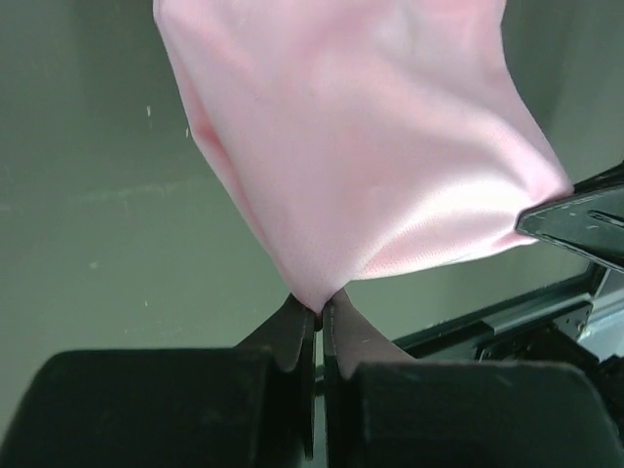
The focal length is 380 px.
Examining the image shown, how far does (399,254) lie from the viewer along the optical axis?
0.488 feet

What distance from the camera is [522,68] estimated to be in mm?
285

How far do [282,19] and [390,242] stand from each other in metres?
0.123

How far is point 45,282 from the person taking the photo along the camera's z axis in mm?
208

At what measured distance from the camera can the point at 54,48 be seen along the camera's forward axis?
0.166 m

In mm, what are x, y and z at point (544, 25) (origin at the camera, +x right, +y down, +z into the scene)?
(167, -153, 276)

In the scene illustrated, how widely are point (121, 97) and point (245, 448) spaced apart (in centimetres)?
19.7

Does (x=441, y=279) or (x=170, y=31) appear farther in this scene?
(x=441, y=279)

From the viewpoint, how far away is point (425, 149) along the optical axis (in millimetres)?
171

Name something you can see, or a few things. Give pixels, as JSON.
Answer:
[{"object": "pink cloth", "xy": [370, 146]}]

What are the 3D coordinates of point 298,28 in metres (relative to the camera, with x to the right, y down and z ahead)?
(-0.009, -0.101, 0.186)

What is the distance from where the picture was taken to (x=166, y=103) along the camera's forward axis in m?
0.194

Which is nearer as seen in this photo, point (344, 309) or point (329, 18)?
point (344, 309)

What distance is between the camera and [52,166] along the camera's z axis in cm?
18.5

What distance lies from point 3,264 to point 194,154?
113 mm

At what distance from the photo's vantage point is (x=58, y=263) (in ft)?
0.677

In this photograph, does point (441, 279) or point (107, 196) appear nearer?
point (107, 196)

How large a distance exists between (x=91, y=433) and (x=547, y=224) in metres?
0.229
